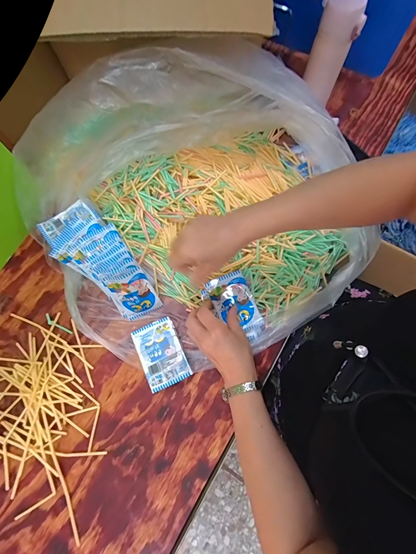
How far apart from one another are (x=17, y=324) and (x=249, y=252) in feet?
1.437

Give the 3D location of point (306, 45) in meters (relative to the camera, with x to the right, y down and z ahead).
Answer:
(0.241, -0.566, 0.660)

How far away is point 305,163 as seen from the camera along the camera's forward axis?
0.543 m

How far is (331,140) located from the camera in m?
0.447

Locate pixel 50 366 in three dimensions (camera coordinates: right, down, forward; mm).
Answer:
(-267, 152, 459)

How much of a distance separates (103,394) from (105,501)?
15.0cm

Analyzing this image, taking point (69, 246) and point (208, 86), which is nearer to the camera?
point (208, 86)

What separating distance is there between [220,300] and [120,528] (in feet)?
1.210

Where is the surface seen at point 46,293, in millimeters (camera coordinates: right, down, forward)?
(-305, 32, 511)

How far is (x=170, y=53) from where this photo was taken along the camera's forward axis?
1.265ft

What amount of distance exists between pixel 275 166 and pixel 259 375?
1.301ft

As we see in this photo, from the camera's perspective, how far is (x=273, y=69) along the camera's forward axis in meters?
0.422

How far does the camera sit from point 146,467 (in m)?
0.419

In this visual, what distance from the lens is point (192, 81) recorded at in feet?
1.387

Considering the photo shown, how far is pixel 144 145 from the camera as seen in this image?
449 millimetres

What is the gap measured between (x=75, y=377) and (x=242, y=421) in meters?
0.290

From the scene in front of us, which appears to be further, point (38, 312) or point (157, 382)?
point (38, 312)

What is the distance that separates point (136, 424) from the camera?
43.5 centimetres

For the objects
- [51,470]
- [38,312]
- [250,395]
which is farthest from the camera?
[38,312]

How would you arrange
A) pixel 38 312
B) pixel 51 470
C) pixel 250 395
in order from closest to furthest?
1. pixel 250 395
2. pixel 51 470
3. pixel 38 312

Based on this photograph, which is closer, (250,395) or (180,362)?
(250,395)

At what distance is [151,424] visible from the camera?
43.4 centimetres

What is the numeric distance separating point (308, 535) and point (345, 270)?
0.369 m
